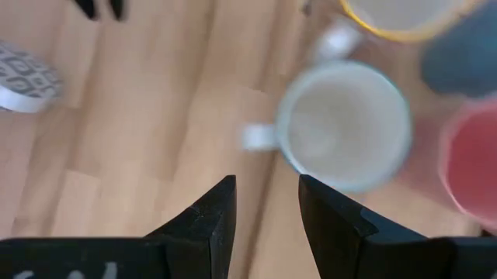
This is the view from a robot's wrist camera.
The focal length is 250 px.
1. If a laser pointer's dot moved from the white handle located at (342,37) to the grey-patterned mug on a screen displaying this picture, would it travel right or left?
left
2. If this photo were mirrored by mistake, on which side of the grey-patterned mug would the white handle appear, left or right?
left
3. If the camera fired its flash, would the grey-patterned mug catch more of that light than the white handle?
no
